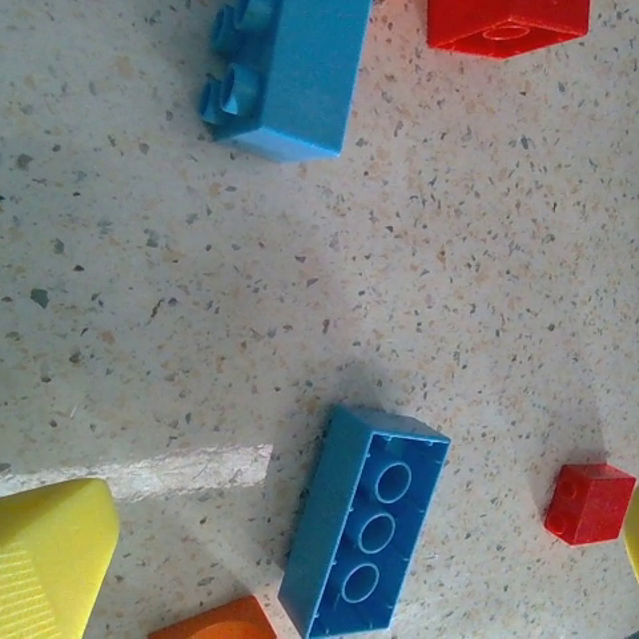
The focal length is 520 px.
Q: Keeping the orange lego seen at x=238, y=619 visible while masking the blue lego seen at x=381, y=462, from which side of the image should a card slide in: left or right? Return JSON.
A: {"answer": "right"}
Q: If the image were spun half a turn in its own plane, would the blue lego seen at x=381, y=462 lie to the left or right of the orange lego seen at x=238, y=619? Return JSON.
A: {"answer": "left"}
